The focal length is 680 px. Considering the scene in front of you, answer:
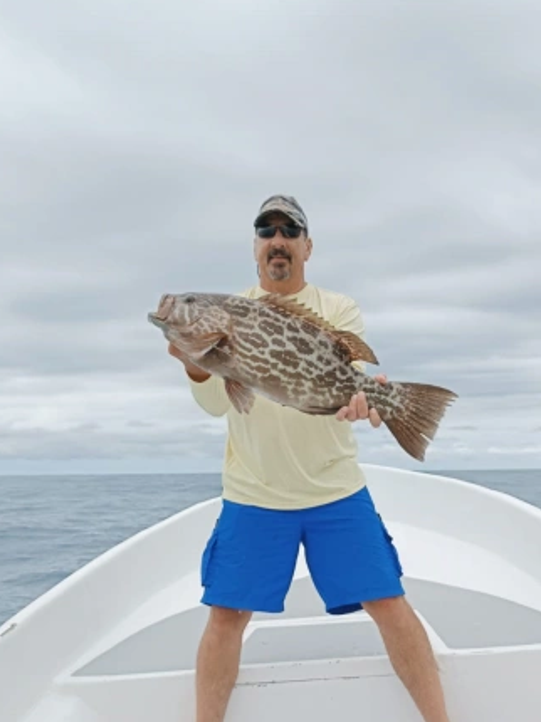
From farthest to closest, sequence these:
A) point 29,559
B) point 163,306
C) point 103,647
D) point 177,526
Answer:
1. point 29,559
2. point 177,526
3. point 103,647
4. point 163,306

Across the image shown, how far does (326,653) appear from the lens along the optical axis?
124 inches

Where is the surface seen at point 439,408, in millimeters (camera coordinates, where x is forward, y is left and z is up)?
(2809, -709, -199)

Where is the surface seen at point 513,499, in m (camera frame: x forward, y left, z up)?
(5.03, -1.86, -1.06)

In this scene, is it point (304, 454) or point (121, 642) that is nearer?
point (304, 454)

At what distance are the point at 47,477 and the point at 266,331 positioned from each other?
6432 cm

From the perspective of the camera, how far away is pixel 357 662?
2.91m

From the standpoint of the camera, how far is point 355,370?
2.74 meters

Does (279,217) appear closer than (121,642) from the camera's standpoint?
Yes

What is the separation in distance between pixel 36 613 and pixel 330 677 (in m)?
1.38

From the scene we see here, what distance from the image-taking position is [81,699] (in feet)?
9.57

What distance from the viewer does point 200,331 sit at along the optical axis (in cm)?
262

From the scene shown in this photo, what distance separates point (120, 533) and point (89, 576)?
12993mm

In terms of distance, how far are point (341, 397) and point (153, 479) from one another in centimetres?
5490

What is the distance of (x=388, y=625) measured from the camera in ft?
8.77

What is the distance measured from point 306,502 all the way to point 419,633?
706 millimetres

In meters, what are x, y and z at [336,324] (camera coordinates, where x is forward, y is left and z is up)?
(2.98, -0.29, 0.16)

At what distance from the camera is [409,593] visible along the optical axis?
13.1 ft

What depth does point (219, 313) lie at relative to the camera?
8.71 ft

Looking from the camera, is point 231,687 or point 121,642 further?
point 121,642

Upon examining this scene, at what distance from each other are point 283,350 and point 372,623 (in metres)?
1.78

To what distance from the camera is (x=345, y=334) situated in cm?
273

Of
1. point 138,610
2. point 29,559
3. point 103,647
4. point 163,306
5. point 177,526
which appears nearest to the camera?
point 163,306
